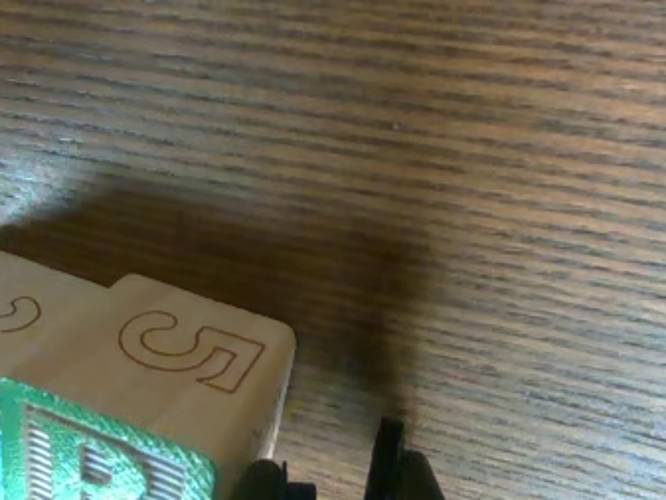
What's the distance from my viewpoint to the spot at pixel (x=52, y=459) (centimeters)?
Roughly 8 centimeters.

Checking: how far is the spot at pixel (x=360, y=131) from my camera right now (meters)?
0.08 meters.

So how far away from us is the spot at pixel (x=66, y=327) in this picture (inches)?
3 inches, roughly.

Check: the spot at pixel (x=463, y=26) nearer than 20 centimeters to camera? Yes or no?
yes

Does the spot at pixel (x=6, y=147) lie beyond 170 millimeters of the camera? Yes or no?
no

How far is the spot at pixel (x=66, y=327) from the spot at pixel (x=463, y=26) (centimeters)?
About 7 centimeters apart.

